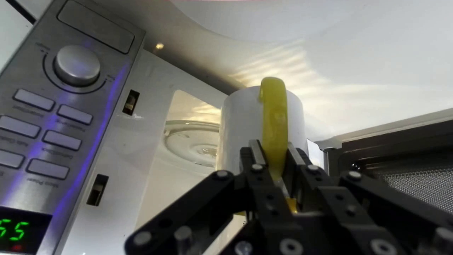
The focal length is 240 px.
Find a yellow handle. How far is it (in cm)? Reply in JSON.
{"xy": [273, 89], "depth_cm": 17.0}
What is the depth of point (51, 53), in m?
0.19
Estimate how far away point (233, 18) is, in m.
0.22
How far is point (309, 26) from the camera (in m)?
0.22
